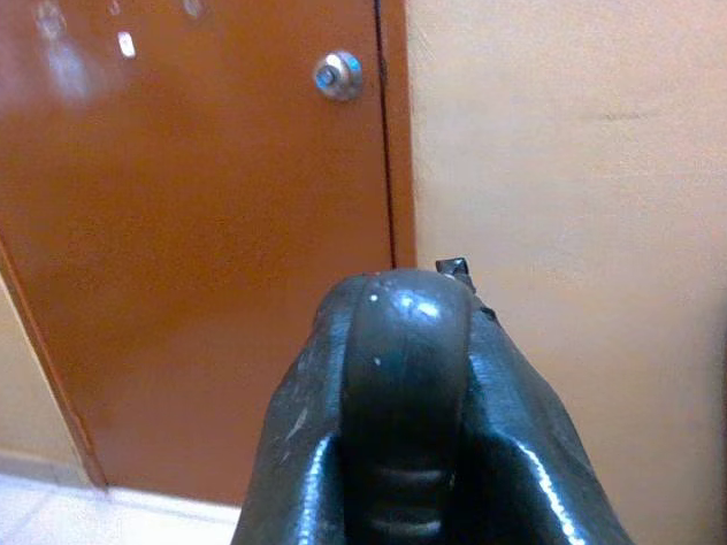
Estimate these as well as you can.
viewer distance to the spot at (x=567, y=294)	64.7 centimetres
d_depth(the spot at (x=59, y=412), the spot at (x=597, y=343))	39.5 centimetres
the knob near (x=337, y=75) z distance from camera	59.0 centimetres
the spot at (x=476, y=138) distance from viewpoint	60.1 centimetres
camera depth of the spot at (x=591, y=176)	57.9 centimetres
nearer of the spot at (x=66, y=461) and the spot at (x=445, y=470)	The spot at (x=445, y=470)
real distance the spot at (x=597, y=343) to the knob near (x=337, y=75)	50.6 centimetres
